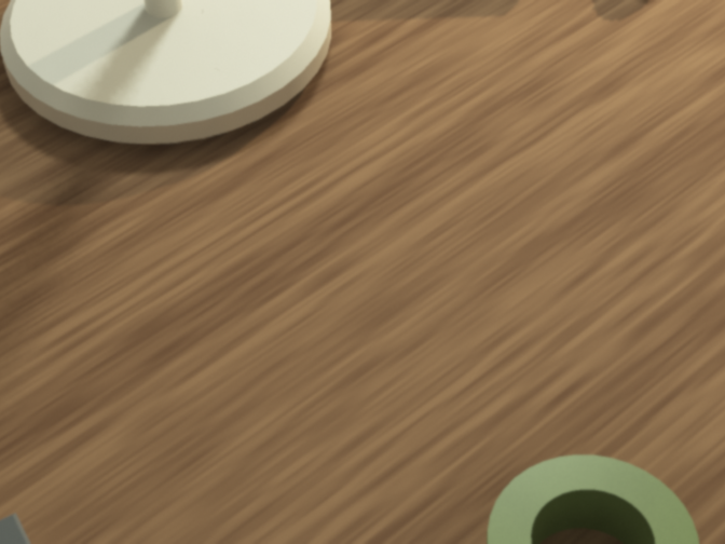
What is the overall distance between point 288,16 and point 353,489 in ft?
0.66

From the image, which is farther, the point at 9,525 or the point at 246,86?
the point at 246,86

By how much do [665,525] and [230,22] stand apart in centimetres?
25.5

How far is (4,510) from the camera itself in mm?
399

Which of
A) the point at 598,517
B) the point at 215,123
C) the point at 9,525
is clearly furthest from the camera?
the point at 215,123

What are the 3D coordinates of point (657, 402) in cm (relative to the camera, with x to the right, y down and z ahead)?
(8.8, 3.9, 42.2)

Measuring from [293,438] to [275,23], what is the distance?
177mm

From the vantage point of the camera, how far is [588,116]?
0.51 m

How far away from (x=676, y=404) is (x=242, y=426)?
0.13m

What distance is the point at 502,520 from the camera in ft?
1.22

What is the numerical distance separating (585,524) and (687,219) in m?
0.13

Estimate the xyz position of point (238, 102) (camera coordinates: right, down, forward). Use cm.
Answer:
(-4.4, -6.0, 49.6)

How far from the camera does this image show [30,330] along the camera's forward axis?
44.5cm

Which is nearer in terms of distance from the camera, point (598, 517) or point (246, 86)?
point (598, 517)

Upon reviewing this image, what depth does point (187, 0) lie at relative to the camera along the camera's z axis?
0.53 meters

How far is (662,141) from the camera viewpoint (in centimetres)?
50.0

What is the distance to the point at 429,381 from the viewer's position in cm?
42.8

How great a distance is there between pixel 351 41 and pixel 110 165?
10.9cm

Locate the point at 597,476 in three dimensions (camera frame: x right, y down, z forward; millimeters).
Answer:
(63, 55, 381)

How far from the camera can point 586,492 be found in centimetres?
37.9

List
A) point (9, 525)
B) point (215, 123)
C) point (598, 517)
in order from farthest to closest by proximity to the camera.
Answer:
point (215, 123) → point (598, 517) → point (9, 525)

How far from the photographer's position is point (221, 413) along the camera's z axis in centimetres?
42.1
